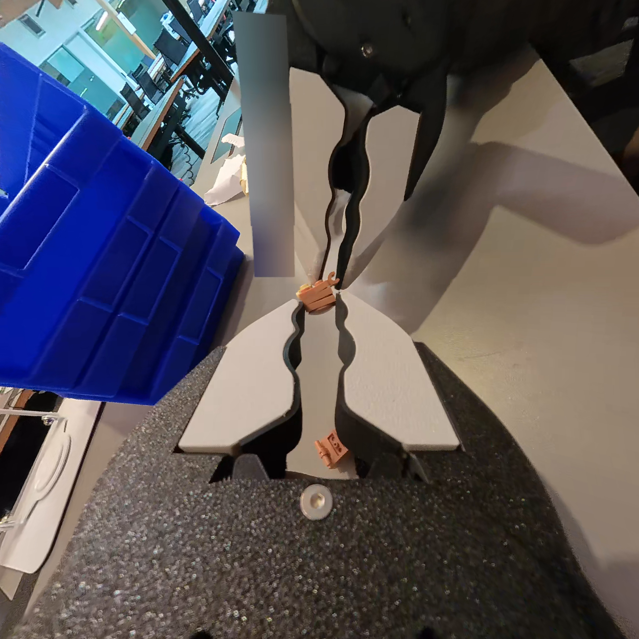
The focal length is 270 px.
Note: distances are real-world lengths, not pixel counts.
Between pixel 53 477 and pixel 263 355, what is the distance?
0.48m

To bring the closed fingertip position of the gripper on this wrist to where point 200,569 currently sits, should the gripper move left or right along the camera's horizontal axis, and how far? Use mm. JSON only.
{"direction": "left", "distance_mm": 18}

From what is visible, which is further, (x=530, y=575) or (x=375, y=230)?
(x=375, y=230)

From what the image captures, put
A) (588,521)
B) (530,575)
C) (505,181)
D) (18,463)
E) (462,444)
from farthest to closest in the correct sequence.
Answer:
(18,463) → (505,181) → (588,521) → (462,444) → (530,575)

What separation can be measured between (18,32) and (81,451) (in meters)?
8.37

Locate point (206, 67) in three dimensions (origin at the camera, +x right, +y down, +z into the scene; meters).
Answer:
(-1.404, -3.145, 3.340)

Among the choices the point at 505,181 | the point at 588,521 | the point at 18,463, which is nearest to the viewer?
the point at 588,521

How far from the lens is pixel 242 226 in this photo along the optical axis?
38.0 centimetres

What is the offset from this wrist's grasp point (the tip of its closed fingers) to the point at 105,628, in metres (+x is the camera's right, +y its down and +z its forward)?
(-0.029, 0.052, -0.107)

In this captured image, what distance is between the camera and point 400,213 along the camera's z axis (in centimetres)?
22.8

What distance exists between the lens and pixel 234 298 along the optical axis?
12.45 inches

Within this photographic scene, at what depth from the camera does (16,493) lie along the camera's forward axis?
120.8 centimetres

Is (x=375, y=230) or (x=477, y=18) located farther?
(x=477, y=18)

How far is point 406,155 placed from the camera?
133 mm

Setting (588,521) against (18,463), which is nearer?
(588,521)

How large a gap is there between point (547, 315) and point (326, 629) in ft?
0.55

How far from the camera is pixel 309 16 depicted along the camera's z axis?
10.9cm

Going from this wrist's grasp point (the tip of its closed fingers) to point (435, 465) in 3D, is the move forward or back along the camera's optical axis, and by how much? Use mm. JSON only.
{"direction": "back", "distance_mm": 85}

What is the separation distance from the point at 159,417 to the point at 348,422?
0.05 m

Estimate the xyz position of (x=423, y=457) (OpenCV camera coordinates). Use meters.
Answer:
(0.024, 0.031, 0.061)

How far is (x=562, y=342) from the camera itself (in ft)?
0.44

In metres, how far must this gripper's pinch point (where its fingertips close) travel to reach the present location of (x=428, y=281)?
0.09

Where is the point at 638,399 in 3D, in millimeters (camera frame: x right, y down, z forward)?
(135, 34, 113)

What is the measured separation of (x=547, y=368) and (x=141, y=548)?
169 millimetres

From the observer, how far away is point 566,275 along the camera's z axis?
0.476ft

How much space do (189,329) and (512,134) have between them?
314mm

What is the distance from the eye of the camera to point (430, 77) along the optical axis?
130 millimetres
